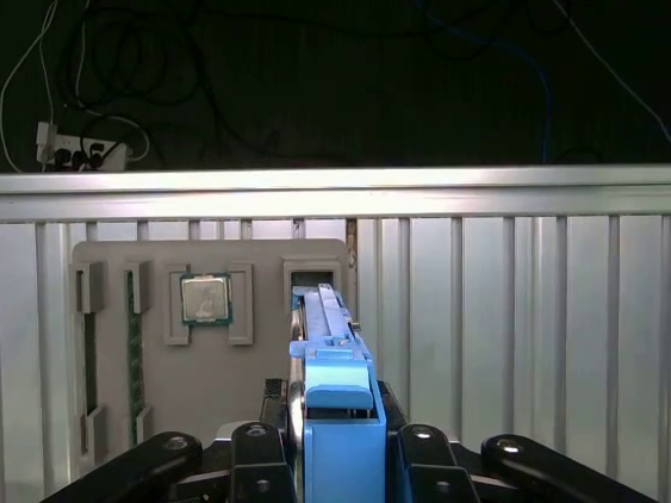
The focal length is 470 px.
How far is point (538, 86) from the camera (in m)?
1.177
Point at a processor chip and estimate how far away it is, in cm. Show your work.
Position in the image: (206, 293)
Edge pixels: (206, 274), (206, 323)
Apparent size = 323 − 274 = 49 px
True size ≈ 3.6 cm
Depth = focal length × true size ÷ apparent size = 470 × 3.6 ÷ 49 = 34.5 cm
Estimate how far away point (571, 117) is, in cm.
118.3
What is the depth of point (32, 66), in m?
1.183
